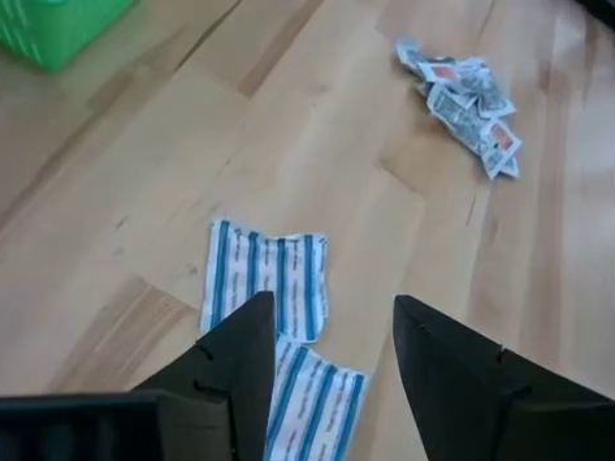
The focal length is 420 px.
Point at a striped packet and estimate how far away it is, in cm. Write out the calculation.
Pixel: (259, 262)
Edge pixels: (207, 275), (326, 288)
Span in the image = √((326 - 207)² + (288 - 275)²) = 120 px
Actual span ≈ 6.3 cm
Depth = focal length × actual span / span in the image = 420 × 6.3 / 120 = 22.1 cm
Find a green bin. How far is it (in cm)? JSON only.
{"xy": [44, 27], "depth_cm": 17.6}
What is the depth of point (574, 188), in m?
0.355
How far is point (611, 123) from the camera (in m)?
0.430
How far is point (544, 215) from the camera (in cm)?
32.5
